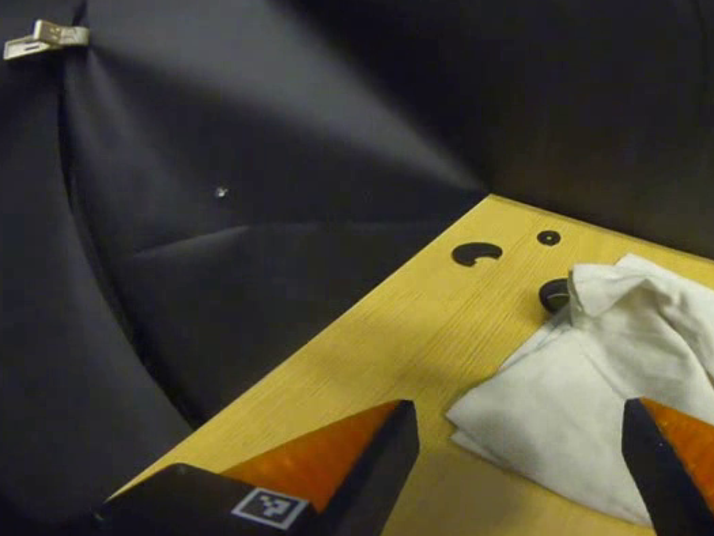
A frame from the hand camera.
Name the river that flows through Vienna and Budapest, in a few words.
The Danube
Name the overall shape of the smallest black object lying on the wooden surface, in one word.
Round
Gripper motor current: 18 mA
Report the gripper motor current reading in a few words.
18 mA
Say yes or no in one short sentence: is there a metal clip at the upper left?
Yes, there is a metal clip at the upper left.
Please give distance of the spot at (601, 188) from the black cloth wall near (607, 94). Reply in plain English.
distance from the spot at (601, 188) to the black cloth wall near (607, 94) is roughly 11.3cm
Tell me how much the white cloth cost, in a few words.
Can't tell from the photo.
